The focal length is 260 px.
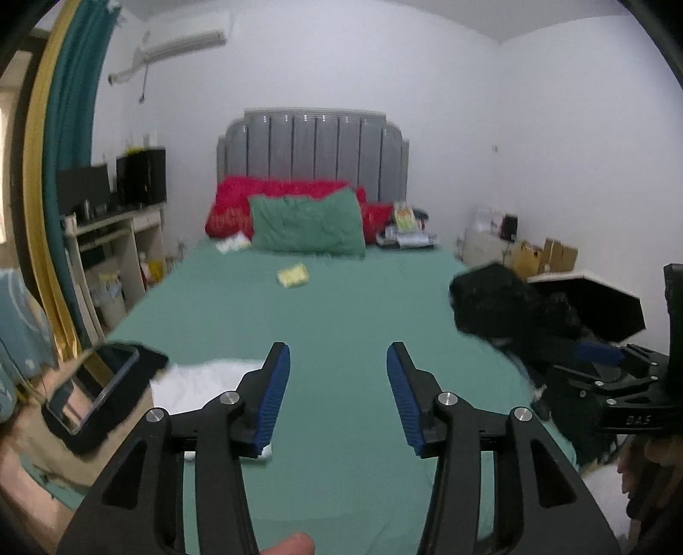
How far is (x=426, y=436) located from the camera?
69mm

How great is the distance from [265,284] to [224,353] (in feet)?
1.377

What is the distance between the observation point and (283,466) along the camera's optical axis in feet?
1.111

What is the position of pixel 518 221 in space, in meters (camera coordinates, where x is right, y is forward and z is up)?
(1.754, 2.112, 0.564)

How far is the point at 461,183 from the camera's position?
2.086m

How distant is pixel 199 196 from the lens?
1.801 meters

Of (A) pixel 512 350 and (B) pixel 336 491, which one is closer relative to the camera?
(B) pixel 336 491

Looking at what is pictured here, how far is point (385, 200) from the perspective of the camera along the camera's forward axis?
2.002 metres

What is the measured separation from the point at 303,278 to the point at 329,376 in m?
0.519

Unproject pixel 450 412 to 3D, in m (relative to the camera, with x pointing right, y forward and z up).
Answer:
(0.036, 0.073, -0.043)

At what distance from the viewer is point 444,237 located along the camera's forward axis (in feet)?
7.504

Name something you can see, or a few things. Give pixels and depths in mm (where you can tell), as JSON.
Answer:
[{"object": "grey headboard", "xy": [316, 149], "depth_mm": 1773}, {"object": "green pillow", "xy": [305, 224], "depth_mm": 1322}, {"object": "tan cloth", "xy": [64, 452]}, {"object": "bed", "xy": [341, 316], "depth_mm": 795}, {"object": "folded white garment", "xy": [205, 379], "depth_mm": 486}]

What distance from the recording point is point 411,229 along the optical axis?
60.11 inches

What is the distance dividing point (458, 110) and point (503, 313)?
2.045 m

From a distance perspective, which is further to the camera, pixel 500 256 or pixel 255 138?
pixel 500 256

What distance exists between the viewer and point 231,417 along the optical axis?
0.235 ft

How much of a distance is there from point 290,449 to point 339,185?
4.947 feet

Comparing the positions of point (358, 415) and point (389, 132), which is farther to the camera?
point (389, 132)
